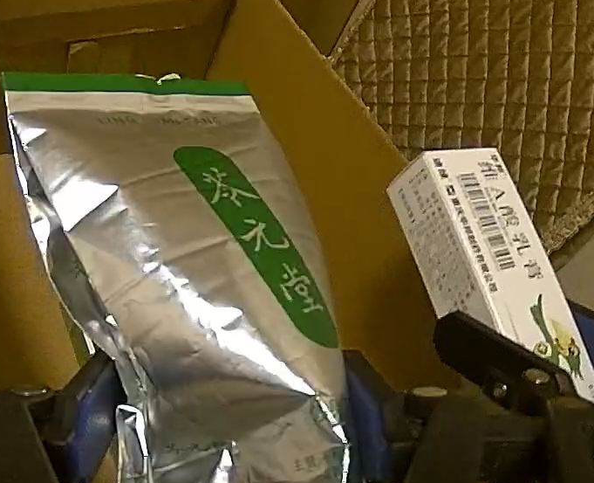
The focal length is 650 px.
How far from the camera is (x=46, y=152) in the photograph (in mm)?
137

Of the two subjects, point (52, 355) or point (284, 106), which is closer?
point (52, 355)

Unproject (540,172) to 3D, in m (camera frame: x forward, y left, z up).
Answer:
(0.693, -0.275, 0.074)

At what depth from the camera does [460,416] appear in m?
0.097

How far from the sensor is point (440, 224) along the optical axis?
223 mm

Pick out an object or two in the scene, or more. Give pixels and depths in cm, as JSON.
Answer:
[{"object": "silver foil pouch", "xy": [183, 277], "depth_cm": 12.9}, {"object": "open cardboard box", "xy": [290, 60], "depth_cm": 35.8}]

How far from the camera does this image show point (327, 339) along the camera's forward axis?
13.4 cm

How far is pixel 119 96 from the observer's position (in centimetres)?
15.2

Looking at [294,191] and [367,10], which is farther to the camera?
[367,10]

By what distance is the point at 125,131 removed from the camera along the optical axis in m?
0.146

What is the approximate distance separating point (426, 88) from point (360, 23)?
0.142 m

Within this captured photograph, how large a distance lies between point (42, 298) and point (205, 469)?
0.249 metres

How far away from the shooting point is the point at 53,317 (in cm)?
33.7

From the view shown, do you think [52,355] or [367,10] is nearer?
[52,355]

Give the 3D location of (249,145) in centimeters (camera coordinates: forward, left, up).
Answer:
(16.4, 1.2, 2.4)

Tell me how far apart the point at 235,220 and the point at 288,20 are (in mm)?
238

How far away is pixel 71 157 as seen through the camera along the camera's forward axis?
0.137 metres
